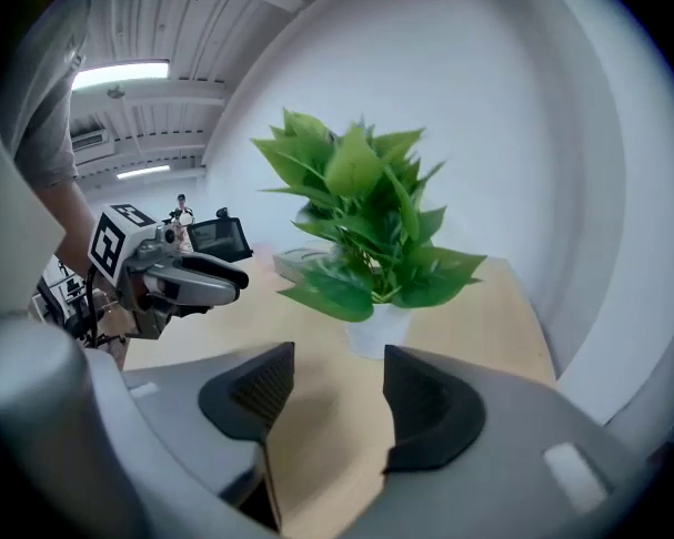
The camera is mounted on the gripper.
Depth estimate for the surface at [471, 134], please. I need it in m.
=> ~0.41 m.
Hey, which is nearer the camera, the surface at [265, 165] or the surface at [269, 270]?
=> The surface at [269, 270].
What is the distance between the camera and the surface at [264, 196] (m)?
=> ~1.49 m.
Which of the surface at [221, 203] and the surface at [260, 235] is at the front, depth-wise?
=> The surface at [260, 235].
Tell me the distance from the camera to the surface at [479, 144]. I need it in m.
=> ~0.41 m.
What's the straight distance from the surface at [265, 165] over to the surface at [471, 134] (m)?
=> ~1.54 m.
